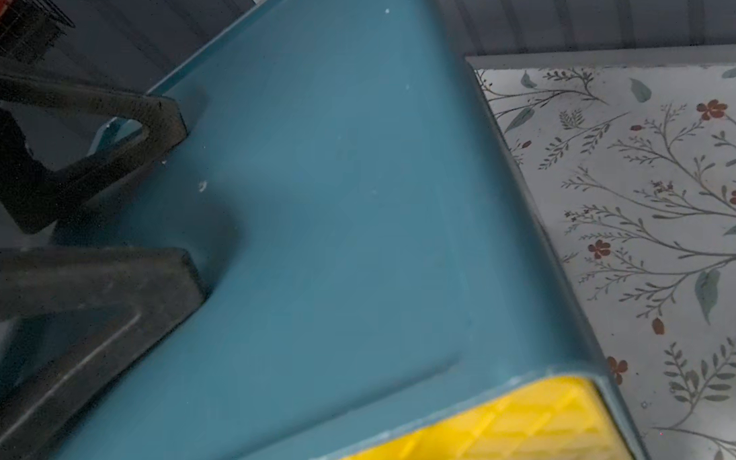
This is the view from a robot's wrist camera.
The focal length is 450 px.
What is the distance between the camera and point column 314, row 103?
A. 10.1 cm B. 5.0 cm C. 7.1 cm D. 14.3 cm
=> D
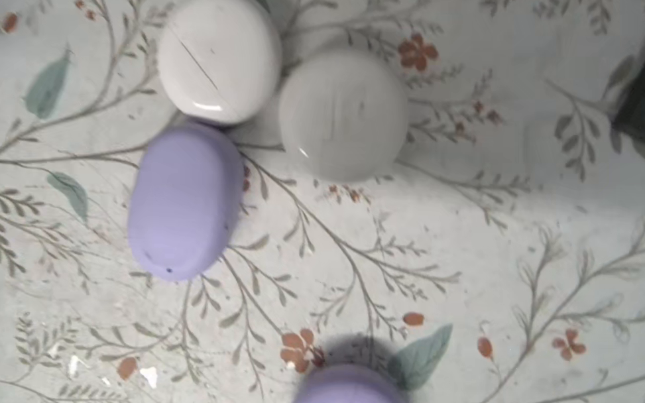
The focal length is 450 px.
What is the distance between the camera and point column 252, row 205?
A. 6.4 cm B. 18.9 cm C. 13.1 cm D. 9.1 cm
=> B
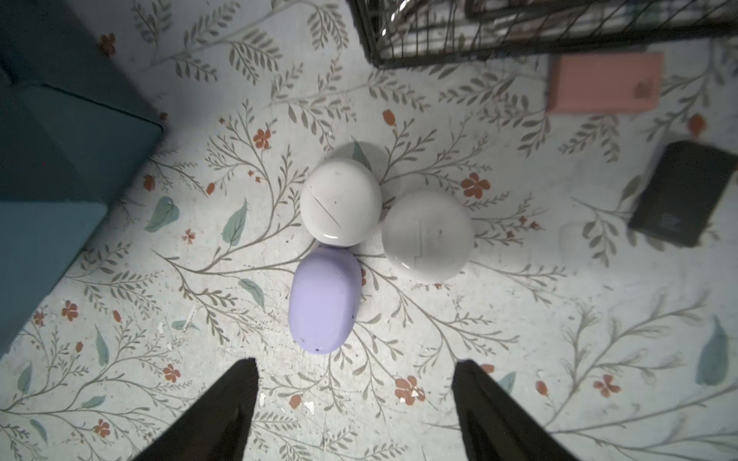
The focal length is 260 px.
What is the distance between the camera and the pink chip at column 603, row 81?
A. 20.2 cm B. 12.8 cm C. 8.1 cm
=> B
